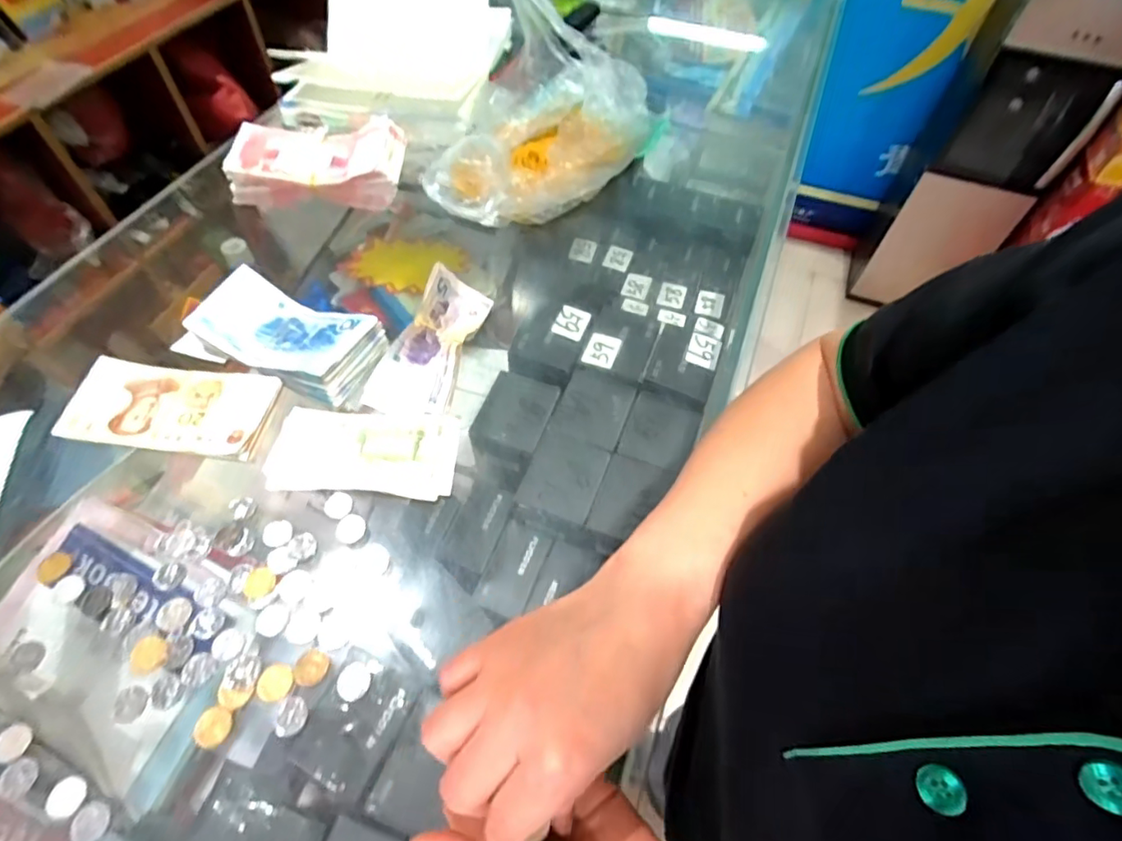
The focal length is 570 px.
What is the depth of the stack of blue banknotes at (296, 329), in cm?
45.9
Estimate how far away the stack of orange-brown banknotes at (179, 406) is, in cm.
43.1
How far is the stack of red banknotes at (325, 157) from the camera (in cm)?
58.2
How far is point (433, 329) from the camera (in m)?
0.446
